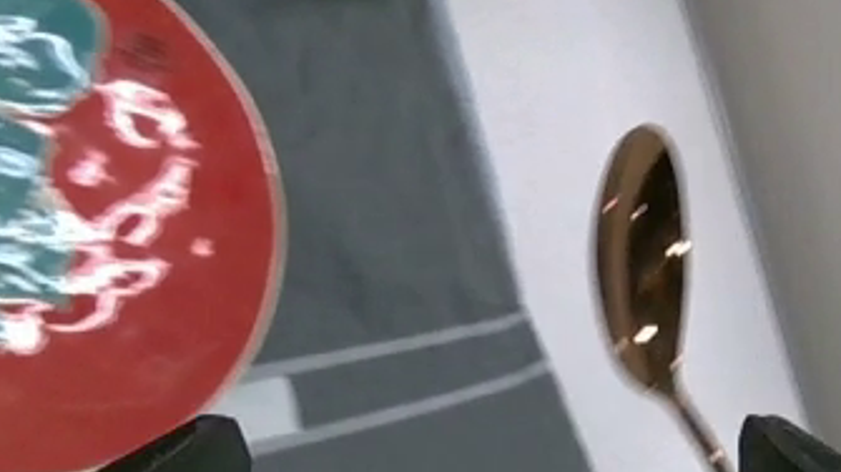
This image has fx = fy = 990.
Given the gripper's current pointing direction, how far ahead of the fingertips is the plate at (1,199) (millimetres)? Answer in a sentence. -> The forward offset of the plate at (1,199) from the gripper's fingertips along the tool axis is 175 millimetres.
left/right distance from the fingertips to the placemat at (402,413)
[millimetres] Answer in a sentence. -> The side offset from the fingertips to the placemat at (402,413) works out to 51 millimetres left.
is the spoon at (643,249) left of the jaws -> Nope.
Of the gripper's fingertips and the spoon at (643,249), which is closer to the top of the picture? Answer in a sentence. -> The spoon at (643,249) is closer to the top edge than the gripper's fingertips.
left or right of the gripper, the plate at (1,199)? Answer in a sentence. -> The lateral correction needed for the plate at (1,199) is to the left.
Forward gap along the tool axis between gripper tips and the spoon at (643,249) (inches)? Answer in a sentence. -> In the gripper's forward direction, the gap from the tips to the spoon at (643,249) measures 1.9 inches.
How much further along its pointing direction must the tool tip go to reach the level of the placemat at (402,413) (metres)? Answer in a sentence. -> Measured along the approach axis, the fingertips are short of the placemat at (402,413) by 0.181 metres.
